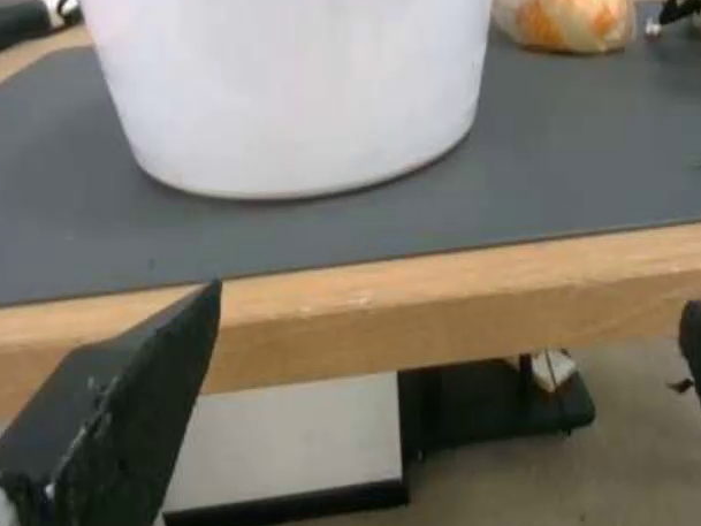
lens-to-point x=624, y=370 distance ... 1364 mm
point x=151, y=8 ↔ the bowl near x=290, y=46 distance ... 55 mm
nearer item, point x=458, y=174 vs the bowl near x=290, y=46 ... the bowl near x=290, y=46
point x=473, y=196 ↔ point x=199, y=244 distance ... 119 mm
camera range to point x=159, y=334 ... 102 mm
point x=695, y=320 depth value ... 107 mm
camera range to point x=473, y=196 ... 249 mm
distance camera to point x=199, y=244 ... 241 mm
